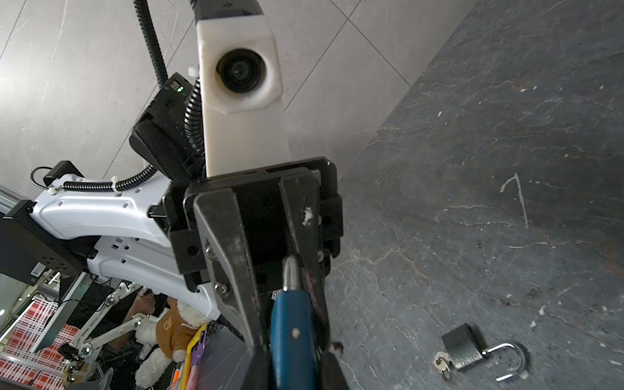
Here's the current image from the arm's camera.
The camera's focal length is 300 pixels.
Question: Report the depth value at the point at (x=91, y=258). (Unit: centimeters) Roughly is fine. Format: JSON
Answer: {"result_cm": 40}

Question: Hey, which is nearer the camera, the point at (x=92, y=239) or the point at (x=568, y=222)? Format: JSON
Answer: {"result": "point at (x=568, y=222)"}

Question: Next: the point at (x=133, y=266) or the point at (x=265, y=28), which is closer to the camera? Format: JSON
Answer: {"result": "point at (x=265, y=28)"}

Question: Compare the depth of the point at (x=191, y=222) and the point at (x=595, y=59); which is closer to the camera? Format: JSON
Answer: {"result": "point at (x=191, y=222)"}

Question: Tell me the distance between the point at (x=265, y=28) and the point at (x=568, y=222). (Unit: centimeters) Roughly is fine. Format: JSON
Answer: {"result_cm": 32}

